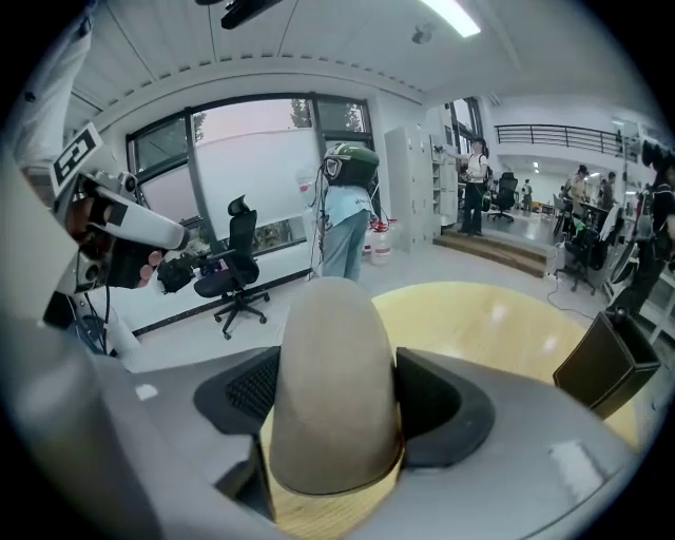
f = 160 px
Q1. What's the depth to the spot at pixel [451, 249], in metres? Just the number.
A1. 2.244

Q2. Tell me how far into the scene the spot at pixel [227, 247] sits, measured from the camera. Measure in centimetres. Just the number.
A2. 188.8

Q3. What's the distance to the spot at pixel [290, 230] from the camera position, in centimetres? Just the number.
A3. 229.5

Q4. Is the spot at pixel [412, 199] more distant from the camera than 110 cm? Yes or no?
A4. Yes.

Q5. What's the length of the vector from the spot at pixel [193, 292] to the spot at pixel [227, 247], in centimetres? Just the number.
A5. 72.7

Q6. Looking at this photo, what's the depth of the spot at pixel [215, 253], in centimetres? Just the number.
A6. 177.8

